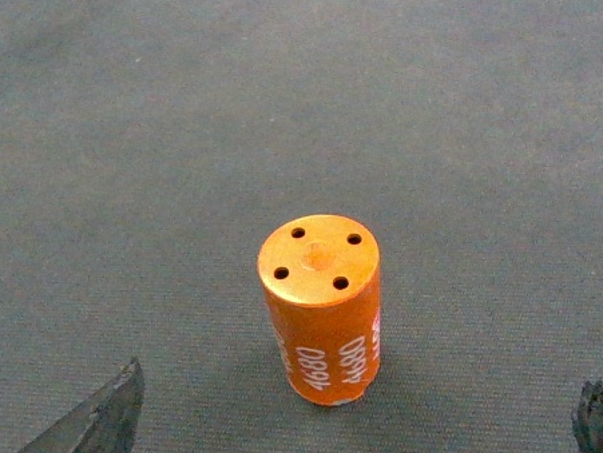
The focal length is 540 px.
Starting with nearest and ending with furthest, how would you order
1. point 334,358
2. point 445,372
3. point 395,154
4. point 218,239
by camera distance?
point 334,358, point 445,372, point 218,239, point 395,154

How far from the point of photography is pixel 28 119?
0.46 metres

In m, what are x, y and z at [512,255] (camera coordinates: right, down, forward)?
(0.115, 0.016, 0.293)

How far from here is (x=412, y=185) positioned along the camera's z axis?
34.6 cm

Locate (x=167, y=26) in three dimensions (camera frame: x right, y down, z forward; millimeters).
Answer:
(-141, -211, 578)

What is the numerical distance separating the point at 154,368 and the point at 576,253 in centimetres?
23.1

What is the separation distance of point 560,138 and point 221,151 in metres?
0.23

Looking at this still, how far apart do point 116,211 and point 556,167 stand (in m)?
0.29

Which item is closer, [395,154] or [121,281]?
[121,281]

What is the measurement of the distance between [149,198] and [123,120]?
113 mm

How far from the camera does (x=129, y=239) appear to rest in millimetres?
334

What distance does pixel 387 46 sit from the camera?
1.617 ft

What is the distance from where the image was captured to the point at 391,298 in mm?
279

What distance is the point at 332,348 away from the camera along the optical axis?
0.664 ft

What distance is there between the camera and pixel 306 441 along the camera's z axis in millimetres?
227

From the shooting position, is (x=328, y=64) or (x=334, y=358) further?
(x=328, y=64)

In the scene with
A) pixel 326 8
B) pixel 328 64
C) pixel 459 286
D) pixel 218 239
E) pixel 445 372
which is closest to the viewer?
pixel 445 372

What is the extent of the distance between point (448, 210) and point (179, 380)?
18.4 centimetres

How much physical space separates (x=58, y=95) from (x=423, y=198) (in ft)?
1.15

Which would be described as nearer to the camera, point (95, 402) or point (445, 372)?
point (95, 402)

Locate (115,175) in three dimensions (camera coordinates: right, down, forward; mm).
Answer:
(-134, -36, 387)

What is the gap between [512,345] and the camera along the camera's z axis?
0.825ft

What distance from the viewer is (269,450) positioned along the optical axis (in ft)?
0.74
